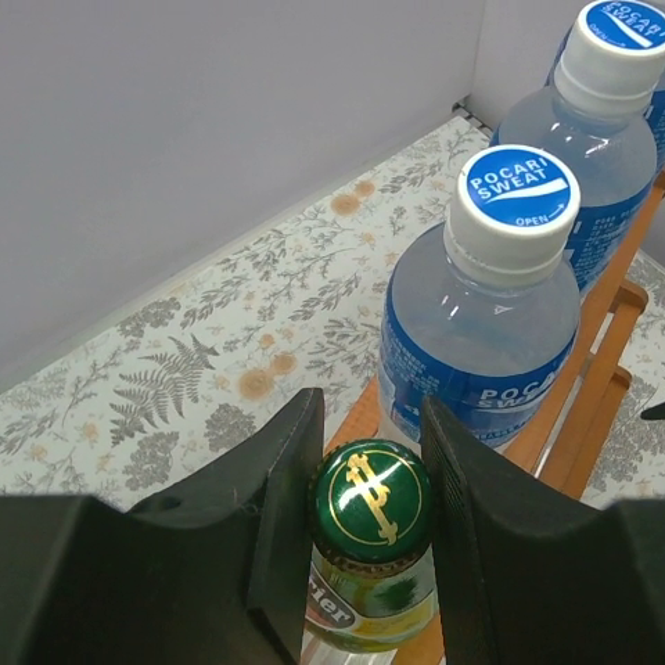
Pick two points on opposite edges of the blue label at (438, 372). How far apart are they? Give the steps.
True span ≈ 5.5 cm
Endpoints: (379, 356), (541, 401)
Span in the image = √((541 − 379)² + (401 − 356)²) = 168 px
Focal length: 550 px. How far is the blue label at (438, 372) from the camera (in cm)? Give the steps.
Depth = focal length × true span / span in the image = 550 × 5.5 / 168 = 18.0 cm
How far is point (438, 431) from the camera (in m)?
0.109
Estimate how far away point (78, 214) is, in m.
0.578
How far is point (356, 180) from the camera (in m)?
0.791
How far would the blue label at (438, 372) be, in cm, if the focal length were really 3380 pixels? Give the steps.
Depth = focal length × true span / span in the image = 3380 × 5.5 / 168 = 110.7 cm
